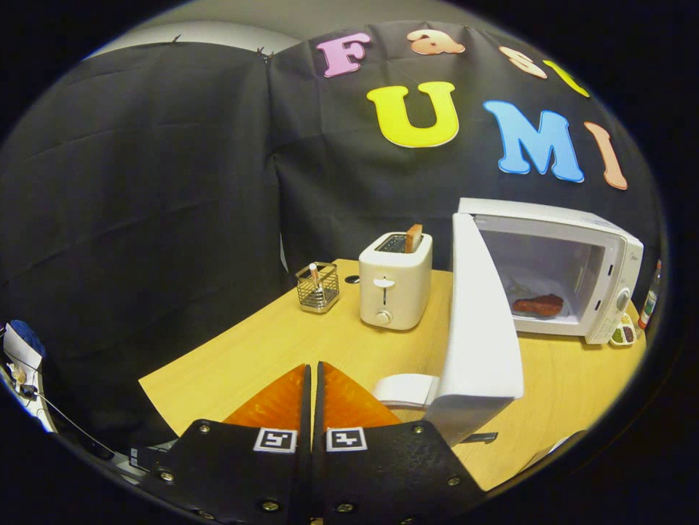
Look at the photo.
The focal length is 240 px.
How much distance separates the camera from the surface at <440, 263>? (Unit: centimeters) 77.1 centimeters.
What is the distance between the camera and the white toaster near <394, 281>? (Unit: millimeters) 394 millimeters.
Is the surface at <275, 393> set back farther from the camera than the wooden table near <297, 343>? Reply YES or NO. NO.
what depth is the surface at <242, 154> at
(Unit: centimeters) 70.3 centimeters.
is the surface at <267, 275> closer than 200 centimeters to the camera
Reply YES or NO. YES.
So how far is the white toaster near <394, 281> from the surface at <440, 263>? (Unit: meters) 0.446 meters.
